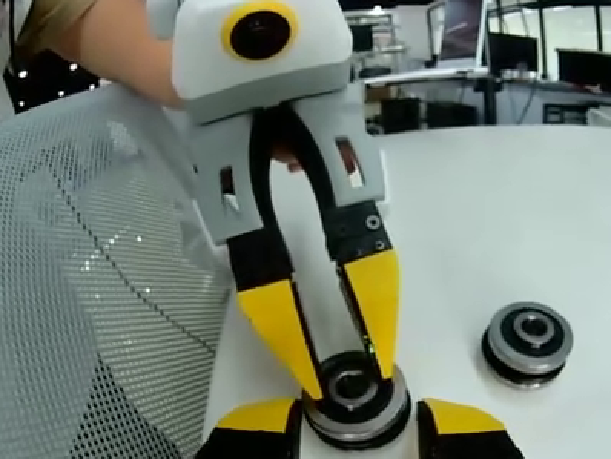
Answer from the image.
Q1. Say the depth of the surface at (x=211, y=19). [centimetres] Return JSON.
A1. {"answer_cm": 9.9}

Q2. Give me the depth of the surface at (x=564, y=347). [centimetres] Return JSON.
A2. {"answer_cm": 9.9}

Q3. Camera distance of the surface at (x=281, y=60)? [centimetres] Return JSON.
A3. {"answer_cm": 11.7}

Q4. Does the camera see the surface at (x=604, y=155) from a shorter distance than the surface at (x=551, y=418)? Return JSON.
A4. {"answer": false}

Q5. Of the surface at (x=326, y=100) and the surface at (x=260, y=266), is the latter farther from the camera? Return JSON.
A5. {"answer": false}

